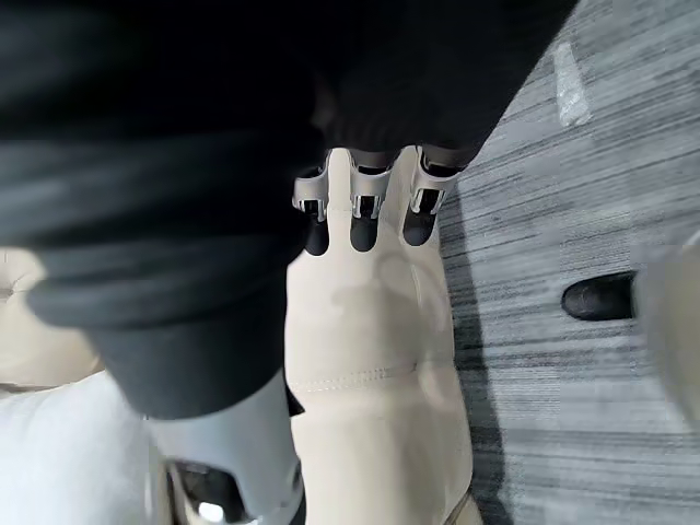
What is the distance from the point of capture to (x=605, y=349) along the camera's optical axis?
49.2 cm

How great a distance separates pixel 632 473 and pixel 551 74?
2.089 feet

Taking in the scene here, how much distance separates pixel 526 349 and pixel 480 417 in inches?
5.71

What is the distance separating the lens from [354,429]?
1.079 feet

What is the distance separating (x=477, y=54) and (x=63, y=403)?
576 millimetres

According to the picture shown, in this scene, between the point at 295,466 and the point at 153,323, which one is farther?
the point at 295,466

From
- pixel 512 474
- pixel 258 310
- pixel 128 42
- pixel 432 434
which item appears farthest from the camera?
pixel 512 474

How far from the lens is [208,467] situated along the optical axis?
0.06 m

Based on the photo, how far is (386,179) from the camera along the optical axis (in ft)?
0.52

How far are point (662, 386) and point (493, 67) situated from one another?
594 mm

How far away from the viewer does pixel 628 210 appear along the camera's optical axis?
0.49 m

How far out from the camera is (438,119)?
82 millimetres

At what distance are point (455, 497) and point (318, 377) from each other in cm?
30.6

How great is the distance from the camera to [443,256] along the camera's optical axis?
25.23 inches

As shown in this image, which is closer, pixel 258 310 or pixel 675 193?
pixel 258 310

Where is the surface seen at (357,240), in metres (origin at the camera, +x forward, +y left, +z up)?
(0.199, -0.009, 0.022)

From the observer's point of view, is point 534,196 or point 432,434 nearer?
point 432,434

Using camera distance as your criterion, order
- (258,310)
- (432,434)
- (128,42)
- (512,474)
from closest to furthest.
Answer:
(128,42) < (258,310) < (432,434) < (512,474)

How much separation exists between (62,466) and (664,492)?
79.0 centimetres

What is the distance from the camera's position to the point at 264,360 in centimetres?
6.3

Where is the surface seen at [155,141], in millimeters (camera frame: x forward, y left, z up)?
(43, 25, 18)

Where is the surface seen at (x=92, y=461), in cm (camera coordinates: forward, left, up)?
(40.3, 30.8, -22.8)

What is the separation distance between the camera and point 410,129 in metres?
0.08
